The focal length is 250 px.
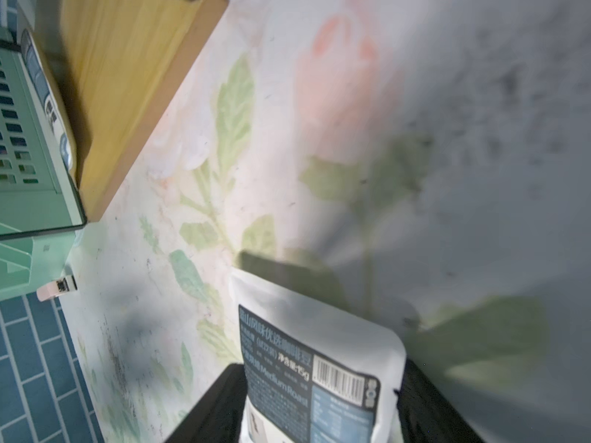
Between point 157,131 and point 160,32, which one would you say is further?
point 157,131

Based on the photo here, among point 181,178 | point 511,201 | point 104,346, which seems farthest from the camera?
point 104,346

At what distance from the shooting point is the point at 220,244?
161 mm

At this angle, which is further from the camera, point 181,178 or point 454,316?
point 181,178

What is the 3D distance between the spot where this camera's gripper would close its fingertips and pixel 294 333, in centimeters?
1.5

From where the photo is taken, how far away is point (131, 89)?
0.181 metres

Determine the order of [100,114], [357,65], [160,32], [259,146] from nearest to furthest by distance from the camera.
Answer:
[357,65] → [259,146] → [160,32] → [100,114]

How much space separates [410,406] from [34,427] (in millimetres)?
842

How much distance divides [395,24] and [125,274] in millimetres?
329

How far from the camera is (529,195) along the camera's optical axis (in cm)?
6.3

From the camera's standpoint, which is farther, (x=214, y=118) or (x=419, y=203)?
(x=214, y=118)

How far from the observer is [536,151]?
6.1cm

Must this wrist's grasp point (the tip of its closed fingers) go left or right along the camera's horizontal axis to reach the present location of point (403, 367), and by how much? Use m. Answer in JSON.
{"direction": "right", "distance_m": 0.029}

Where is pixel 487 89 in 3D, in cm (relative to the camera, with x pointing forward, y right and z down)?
(6.6, 5.3, -3.4)

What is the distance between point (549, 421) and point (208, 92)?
0.190 metres

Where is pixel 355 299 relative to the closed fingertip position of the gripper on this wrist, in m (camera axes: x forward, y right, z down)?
(0.009, 0.018, -0.023)

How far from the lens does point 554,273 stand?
61 mm

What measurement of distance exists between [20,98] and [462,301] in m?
0.407

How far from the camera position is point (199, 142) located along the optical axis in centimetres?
15.9

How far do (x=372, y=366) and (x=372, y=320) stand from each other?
0.061 feet

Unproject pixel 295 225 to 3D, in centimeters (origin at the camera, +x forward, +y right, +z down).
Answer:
(11.9, 0.1, 0.2)

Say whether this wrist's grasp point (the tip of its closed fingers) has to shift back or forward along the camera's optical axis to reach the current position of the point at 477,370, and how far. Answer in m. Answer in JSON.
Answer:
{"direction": "back", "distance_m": 0.018}

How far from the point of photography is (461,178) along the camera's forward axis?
0.238 ft

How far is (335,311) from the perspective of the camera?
0.315 ft

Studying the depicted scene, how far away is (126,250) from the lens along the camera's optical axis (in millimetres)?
278

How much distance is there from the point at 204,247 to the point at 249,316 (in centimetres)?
7.3

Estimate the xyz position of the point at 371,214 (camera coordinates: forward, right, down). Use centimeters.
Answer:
(9.3, 2.9, -0.2)
